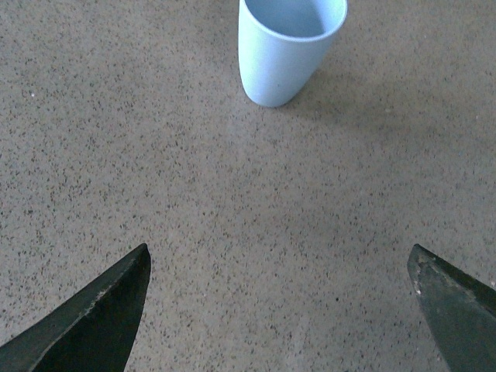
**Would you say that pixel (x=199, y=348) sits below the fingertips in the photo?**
yes

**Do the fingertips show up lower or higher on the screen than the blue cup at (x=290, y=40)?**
lower

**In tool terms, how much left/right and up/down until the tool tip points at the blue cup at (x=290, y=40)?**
right: 2.0 cm, up: 5.3 cm

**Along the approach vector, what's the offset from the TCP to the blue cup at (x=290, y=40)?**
15.3 cm

